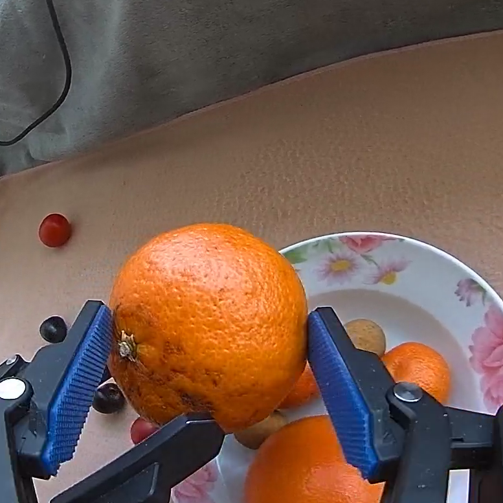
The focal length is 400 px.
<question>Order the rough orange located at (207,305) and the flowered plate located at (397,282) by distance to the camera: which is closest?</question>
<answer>rough orange</answer>
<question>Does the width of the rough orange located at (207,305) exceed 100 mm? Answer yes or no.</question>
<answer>no</answer>
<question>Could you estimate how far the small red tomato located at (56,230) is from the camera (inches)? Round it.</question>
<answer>14</answer>
